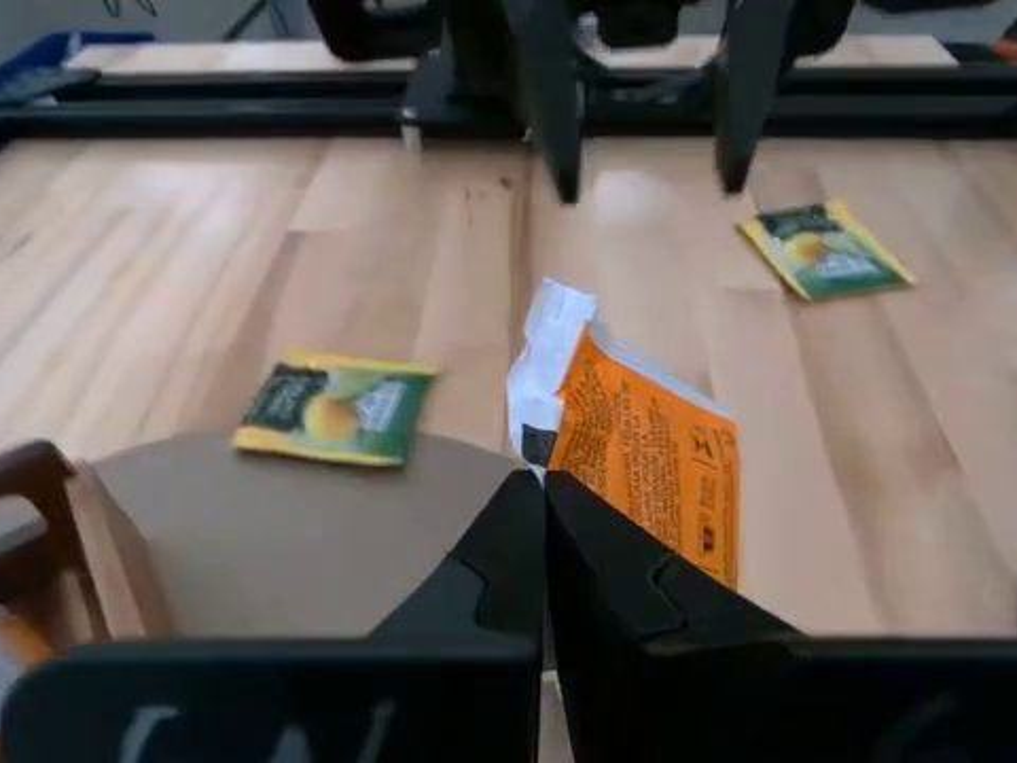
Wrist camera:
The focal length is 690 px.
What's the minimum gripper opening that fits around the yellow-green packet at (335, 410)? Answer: Approx. 7.5 centimetres
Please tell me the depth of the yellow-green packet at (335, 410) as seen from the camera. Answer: Approx. 29.9 centimetres
